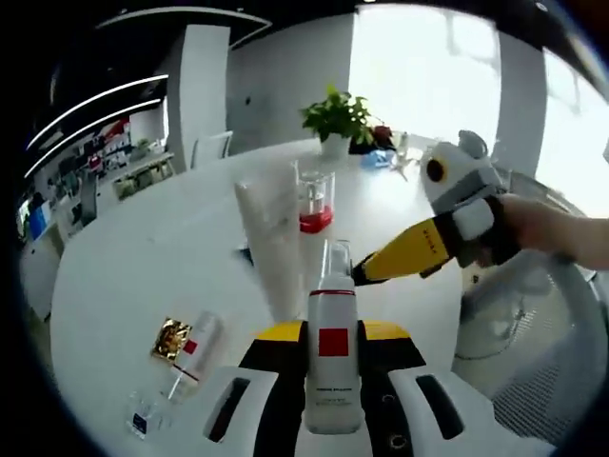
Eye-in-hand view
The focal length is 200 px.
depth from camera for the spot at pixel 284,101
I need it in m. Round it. 2.22
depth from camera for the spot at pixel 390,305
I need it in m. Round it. 0.25
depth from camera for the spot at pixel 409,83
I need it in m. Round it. 1.56
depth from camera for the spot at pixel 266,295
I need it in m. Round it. 0.17
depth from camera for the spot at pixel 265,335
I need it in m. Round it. 0.09
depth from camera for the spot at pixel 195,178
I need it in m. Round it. 0.71
